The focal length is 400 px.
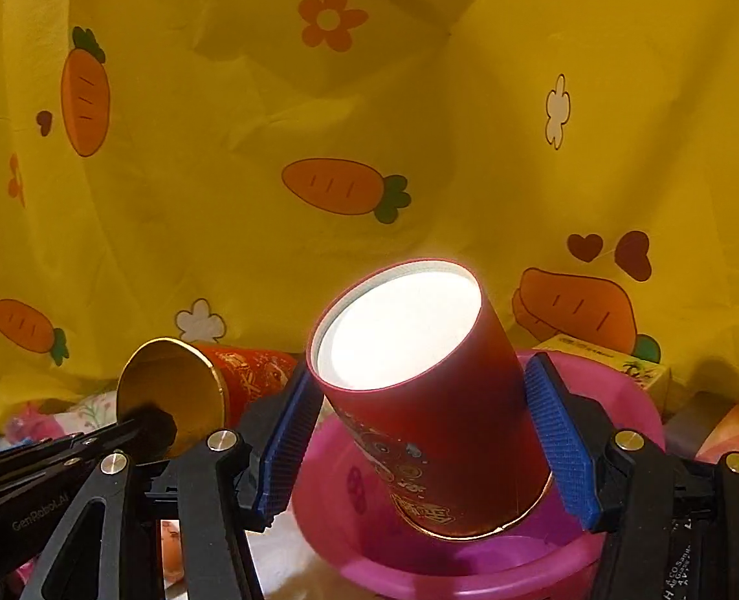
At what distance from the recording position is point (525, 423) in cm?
11.2

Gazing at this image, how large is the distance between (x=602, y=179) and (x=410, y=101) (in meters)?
0.28

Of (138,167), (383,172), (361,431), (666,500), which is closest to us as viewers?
(666,500)

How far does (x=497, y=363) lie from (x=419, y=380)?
25 millimetres

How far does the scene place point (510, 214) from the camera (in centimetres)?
43.6

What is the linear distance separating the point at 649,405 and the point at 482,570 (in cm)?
15.9

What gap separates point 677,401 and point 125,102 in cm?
70.0

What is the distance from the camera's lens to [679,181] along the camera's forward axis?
0.766 feet

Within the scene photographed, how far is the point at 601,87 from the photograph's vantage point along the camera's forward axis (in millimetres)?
255

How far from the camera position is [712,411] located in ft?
0.78

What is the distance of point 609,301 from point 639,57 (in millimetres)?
245

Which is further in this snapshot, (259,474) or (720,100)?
(720,100)

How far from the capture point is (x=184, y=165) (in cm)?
44.8

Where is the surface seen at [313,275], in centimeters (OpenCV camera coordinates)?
(-7.7, -3.3, 54.2)

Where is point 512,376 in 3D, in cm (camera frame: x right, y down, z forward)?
(4.0, 2.2, 10.7)

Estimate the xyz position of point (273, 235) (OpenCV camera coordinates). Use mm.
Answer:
(-129, -84, 518)

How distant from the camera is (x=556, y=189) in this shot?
0.34m

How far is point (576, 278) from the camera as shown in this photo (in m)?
0.37

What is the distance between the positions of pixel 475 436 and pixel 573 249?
306 millimetres

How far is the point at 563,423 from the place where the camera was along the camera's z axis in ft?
0.26

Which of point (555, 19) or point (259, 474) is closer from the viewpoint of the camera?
point (259, 474)

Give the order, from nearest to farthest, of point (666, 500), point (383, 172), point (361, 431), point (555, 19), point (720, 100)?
point (666, 500)
point (361, 431)
point (720, 100)
point (555, 19)
point (383, 172)

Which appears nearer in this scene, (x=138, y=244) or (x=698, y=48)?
(x=698, y=48)
